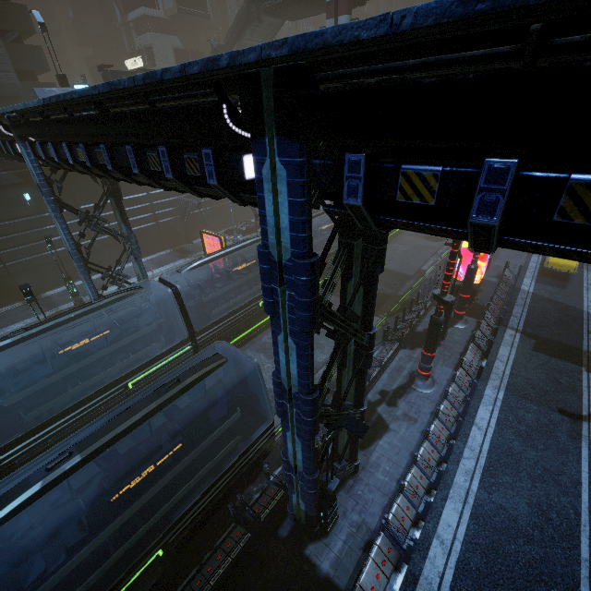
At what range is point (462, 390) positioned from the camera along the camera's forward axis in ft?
44.5

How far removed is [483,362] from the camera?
15.6 metres

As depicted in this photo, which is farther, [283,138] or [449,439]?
[449,439]

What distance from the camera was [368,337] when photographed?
7668 millimetres

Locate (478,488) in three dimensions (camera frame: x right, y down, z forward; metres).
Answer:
(6.50, 6.86, 10.48)

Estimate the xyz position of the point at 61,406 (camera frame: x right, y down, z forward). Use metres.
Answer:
(-9.56, 4.55, 12.07)

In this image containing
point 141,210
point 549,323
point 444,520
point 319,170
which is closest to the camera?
point 319,170

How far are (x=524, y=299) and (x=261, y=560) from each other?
71.9 ft

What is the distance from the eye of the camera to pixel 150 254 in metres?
30.3

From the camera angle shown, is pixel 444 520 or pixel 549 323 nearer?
pixel 444 520

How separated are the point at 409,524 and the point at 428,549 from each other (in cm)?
79

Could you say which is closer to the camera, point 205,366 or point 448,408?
point 205,366

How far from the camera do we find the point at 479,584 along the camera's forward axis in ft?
27.5

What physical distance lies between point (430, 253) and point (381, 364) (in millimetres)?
20155

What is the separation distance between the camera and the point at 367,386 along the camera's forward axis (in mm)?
13945

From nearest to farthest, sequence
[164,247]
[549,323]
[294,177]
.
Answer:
[294,177], [549,323], [164,247]

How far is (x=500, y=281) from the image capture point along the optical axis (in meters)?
20.5

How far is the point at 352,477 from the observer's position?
1097cm

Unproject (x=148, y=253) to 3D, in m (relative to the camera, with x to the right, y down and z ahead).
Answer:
(-15.01, -4.28, 30.11)

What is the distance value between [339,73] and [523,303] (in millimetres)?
23159

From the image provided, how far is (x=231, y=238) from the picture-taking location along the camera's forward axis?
108ft

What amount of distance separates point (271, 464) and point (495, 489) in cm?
826

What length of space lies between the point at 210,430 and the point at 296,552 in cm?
461
